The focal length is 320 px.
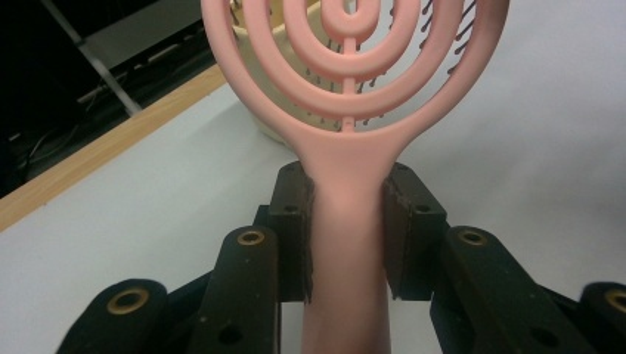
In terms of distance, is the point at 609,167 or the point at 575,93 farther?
the point at 575,93

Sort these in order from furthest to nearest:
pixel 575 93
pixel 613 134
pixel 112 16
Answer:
pixel 112 16
pixel 575 93
pixel 613 134

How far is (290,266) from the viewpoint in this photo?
6.9 cm

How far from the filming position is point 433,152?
0.249 metres

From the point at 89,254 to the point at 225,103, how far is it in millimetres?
193

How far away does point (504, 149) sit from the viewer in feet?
0.777

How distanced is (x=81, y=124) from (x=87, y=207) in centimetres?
162.7

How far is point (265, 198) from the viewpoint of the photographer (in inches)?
10.06

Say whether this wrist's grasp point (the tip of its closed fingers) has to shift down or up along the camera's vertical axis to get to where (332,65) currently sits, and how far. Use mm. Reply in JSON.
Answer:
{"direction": "up", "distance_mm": 32}

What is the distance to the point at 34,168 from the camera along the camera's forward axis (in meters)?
1.494

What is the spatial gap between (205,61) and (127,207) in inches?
68.40

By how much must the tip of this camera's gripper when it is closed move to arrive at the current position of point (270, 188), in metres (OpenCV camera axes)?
(-0.044, 0.002, 0.149)

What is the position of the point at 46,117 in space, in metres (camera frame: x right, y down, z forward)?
(-1.167, -0.263, 1.396)

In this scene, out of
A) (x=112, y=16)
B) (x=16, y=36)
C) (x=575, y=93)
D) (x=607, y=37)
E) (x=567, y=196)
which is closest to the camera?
(x=567, y=196)

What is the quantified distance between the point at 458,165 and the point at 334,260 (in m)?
0.190

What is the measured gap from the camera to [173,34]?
60.10 inches

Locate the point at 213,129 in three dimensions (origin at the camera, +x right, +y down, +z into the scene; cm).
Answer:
(-10.1, -4.9, 33.0)

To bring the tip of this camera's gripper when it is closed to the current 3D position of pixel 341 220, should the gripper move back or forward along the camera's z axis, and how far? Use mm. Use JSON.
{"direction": "back", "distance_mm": 34}

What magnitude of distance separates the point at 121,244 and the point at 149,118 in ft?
0.640

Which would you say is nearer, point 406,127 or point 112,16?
point 406,127

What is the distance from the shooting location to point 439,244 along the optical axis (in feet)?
0.216

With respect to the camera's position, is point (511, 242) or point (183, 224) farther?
point (183, 224)

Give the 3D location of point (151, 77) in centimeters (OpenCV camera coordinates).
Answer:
(-91.7, -57.0, 182.0)

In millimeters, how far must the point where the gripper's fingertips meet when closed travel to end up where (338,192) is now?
34

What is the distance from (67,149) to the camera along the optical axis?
153.7 cm

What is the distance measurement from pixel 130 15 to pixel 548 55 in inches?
62.44

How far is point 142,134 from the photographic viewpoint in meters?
0.379
